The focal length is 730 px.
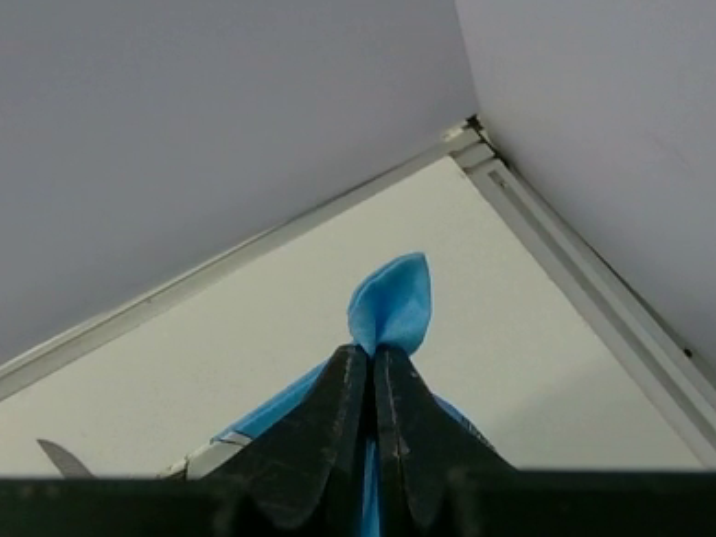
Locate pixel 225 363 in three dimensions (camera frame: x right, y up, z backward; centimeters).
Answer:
(-12.3, -8.8, -67.6)

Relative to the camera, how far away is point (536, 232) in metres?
0.670

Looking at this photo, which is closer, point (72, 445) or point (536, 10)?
point (536, 10)

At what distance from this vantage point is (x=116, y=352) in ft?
2.387

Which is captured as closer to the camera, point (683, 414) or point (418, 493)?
point (418, 493)

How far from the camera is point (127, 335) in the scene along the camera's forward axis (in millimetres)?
737

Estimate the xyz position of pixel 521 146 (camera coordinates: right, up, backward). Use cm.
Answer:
(16.1, 12.0, -70.9)

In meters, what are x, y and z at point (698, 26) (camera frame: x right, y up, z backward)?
(0.177, 0.126, -0.369)

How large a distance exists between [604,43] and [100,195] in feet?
1.491

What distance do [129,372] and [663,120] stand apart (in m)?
0.524

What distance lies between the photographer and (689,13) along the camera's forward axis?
37.1 centimetres

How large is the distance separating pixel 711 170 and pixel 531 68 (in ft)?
0.673

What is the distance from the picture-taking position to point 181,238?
741mm

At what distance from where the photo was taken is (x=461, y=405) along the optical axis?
0.576 meters

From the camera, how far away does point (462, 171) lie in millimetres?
731

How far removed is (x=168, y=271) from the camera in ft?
2.506

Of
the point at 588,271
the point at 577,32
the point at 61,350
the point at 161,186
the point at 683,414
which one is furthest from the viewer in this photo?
the point at 61,350

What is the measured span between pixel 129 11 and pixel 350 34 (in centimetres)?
19.4

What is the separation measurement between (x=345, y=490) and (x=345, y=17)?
613 millimetres

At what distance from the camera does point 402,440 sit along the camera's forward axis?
9.1cm

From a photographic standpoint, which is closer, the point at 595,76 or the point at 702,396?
the point at 595,76

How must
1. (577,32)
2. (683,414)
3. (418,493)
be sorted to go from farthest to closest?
(683,414) > (577,32) > (418,493)

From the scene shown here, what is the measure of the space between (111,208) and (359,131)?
253mm
